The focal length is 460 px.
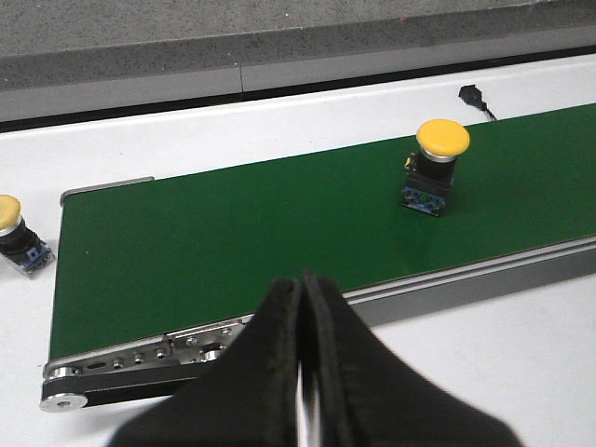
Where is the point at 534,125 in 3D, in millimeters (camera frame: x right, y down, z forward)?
(236, -80, 464)

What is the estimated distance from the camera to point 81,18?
533 mm

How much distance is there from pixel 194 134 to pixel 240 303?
282 millimetres

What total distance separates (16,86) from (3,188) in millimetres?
116

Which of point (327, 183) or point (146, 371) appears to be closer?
point (146, 371)

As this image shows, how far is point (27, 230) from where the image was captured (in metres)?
0.404

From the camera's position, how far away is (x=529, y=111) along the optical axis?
0.591m

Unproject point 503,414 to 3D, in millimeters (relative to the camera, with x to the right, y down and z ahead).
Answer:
(157, 161, 356)

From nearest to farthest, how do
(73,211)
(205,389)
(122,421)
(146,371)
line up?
(205,389) < (146,371) < (122,421) < (73,211)

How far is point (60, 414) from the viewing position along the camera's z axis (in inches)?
13.68

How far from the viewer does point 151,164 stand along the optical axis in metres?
0.519

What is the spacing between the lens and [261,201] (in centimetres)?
39.6

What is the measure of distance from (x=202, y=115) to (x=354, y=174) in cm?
24.9

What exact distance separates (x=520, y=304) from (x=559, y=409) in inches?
3.53

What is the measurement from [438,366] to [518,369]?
65 millimetres

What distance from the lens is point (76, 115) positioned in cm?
56.3

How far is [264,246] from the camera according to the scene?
366mm

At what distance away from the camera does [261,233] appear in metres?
0.374

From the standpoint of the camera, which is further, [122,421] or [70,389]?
[122,421]

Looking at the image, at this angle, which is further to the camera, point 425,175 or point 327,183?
point 327,183

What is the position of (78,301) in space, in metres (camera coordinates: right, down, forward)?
(-0.158, 0.069, 0.333)

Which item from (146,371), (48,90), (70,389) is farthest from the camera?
(48,90)

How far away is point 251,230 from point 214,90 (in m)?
0.269
